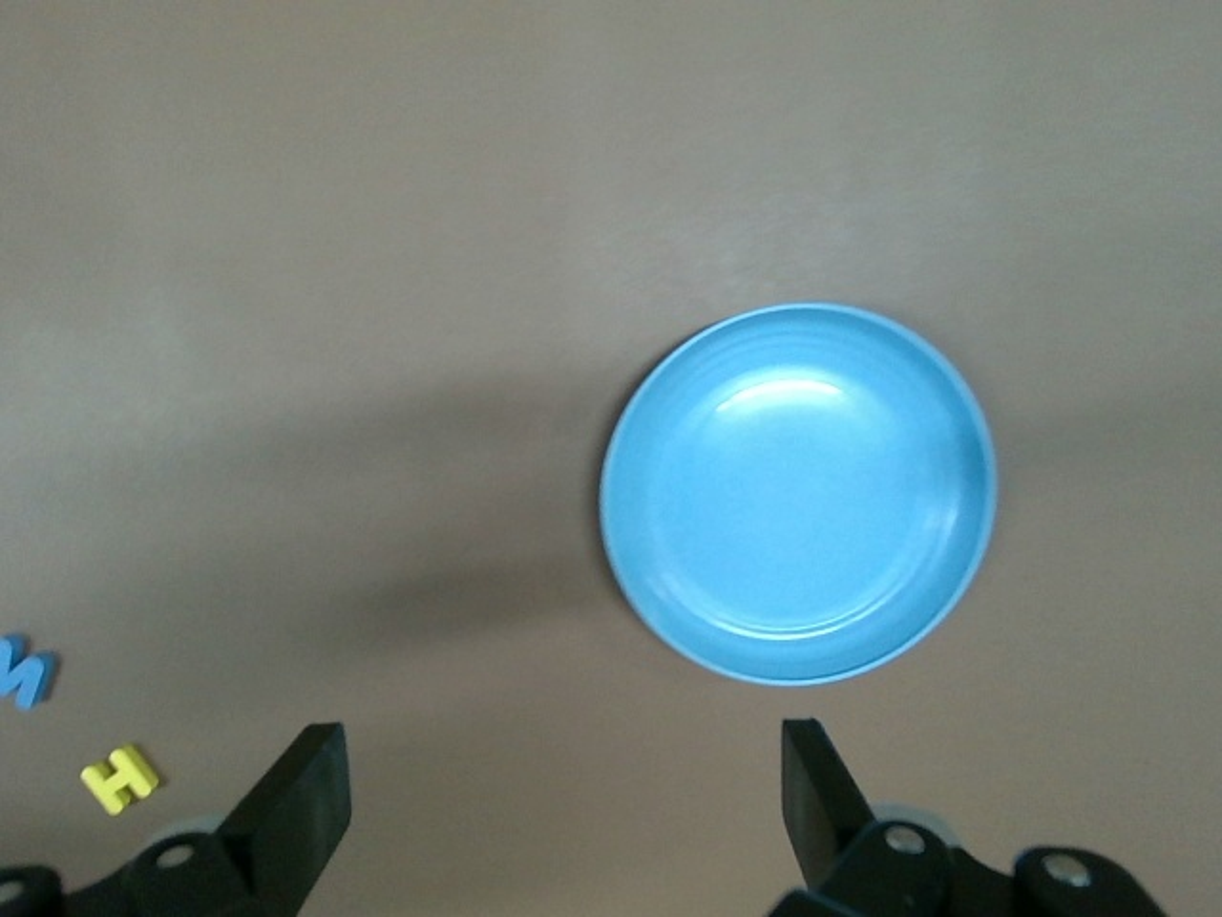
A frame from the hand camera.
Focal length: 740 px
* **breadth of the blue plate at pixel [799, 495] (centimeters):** 20
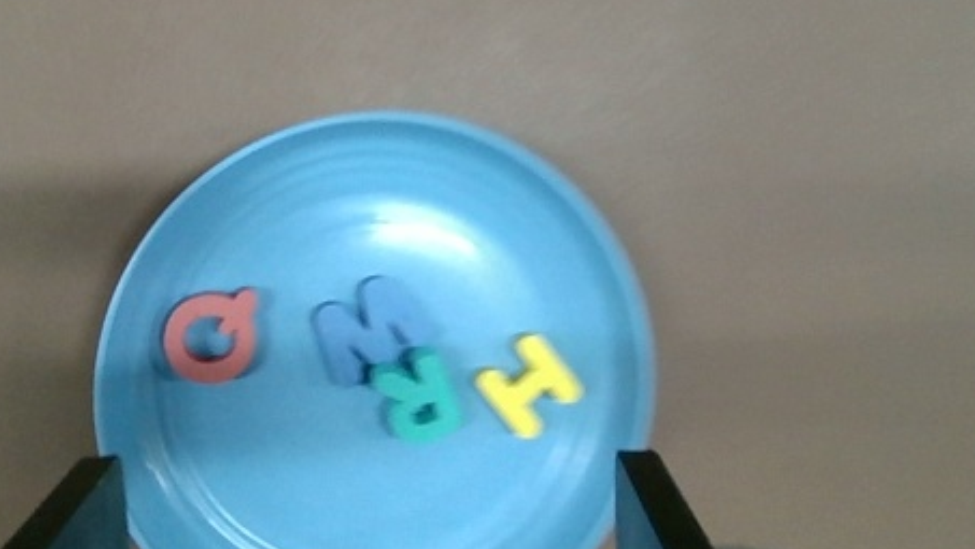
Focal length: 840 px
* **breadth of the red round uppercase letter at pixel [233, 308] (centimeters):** 3
